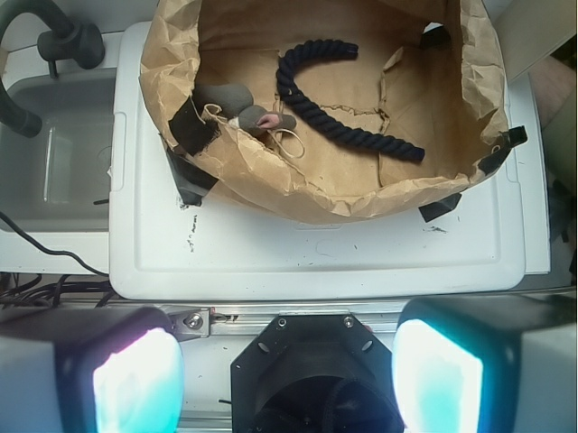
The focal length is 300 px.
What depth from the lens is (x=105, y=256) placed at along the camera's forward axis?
303 millimetres

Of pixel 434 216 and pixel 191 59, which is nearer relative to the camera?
pixel 191 59

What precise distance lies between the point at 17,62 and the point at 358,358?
51.2 cm

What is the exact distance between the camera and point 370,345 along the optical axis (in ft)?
0.881

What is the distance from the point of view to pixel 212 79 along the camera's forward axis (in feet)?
0.995

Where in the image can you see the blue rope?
(315, 116)

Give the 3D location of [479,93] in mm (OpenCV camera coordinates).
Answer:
(138, -86, 190)

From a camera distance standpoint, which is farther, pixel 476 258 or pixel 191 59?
pixel 476 258

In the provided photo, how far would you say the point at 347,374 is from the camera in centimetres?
20.9

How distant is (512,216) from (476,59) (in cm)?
17.8

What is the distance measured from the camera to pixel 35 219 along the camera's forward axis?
1.141 ft

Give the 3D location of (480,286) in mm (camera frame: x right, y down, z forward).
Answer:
(204, 65, 283)

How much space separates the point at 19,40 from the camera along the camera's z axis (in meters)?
0.324

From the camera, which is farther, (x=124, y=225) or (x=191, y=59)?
(x=124, y=225)

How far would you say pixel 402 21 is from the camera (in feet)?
0.926

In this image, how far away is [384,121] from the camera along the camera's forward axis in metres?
0.295

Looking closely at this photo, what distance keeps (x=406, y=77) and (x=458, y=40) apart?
9.2 centimetres

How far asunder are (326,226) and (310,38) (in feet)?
0.645

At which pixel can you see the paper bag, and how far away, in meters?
(317, 194), 0.159 meters
